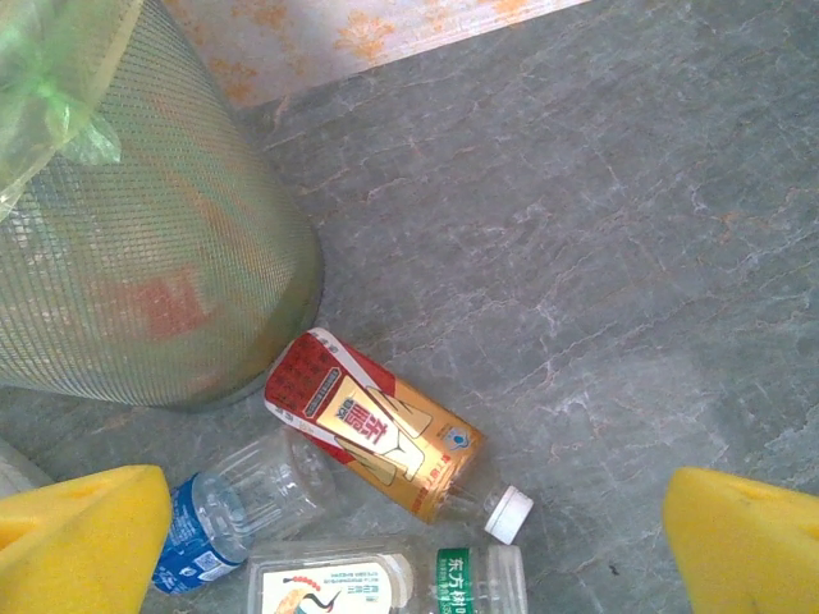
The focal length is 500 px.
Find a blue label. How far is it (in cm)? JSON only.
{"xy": [188, 563], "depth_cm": 30.8}
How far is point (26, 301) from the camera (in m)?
0.193
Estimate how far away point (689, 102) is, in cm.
41.0
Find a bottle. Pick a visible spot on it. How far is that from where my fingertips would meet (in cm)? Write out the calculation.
Where the fingertips would meet: at (416, 490), depth ≈ 9.3 cm
Bottle: at (371, 421), depth ≈ 30.4 cm
Forward = object depth - fingertip depth = 30.4 - 9.3 = 21.1 cm
Right of the fingertips ≈ -2.6 cm
Down from the fingertips ≈ 3.7 cm
Straight-line distance = √(forward² + right² + down²) = √(21.1² + (-2.6)² + 3.7²) = 21.6 cm
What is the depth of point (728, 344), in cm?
33.4
